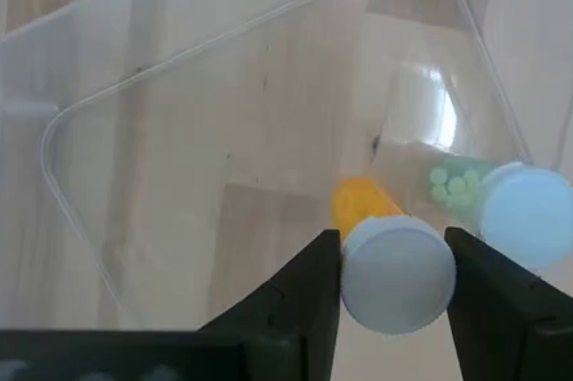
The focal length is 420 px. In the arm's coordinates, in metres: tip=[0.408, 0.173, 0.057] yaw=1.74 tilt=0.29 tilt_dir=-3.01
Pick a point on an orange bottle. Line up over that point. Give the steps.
Orange bottle: at (390, 262)
Going straight down, the gripper lands at: (383, 245)
Error right in the image ~ 0.000 m
Error up in the image ~ 0.000 m
Image right, in the arm's axes = (cos(yaw), sin(yaw)) = (cos(1.74), sin(1.74)) = (-0.168, 0.986)
Image up, in the arm's axes = (-sin(yaw), cos(yaw)) = (-0.986, -0.168)
Move = error right * image right + error up * image up = 0.000 * (-0.168, 0.986) + 0.000 * (-0.986, -0.168) = (0.000, 0.000) m
Goal = tip + move = (0.408, 0.173) + (0.000, 0.000) = (0.408, 0.173) m
Length of the move = sqrt(0.000**2 + 0.000**2) = 0.000 m
Lined up before moving (within 0.02 m)? 0.000 < 0.02, so yes
